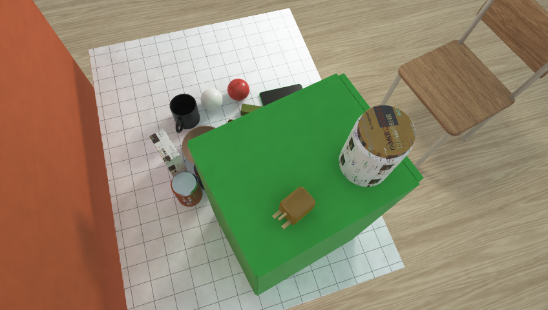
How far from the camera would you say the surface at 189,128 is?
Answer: Close to 1.20 metres.
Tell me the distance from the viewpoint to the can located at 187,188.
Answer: Approximately 1.00 metres.
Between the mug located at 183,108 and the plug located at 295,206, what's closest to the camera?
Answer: The closer one is the plug.
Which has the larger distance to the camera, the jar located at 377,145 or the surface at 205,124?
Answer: That would be the surface at 205,124.
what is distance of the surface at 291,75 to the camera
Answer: 1.31 metres from the camera.
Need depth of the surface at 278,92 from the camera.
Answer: 1.27 metres.
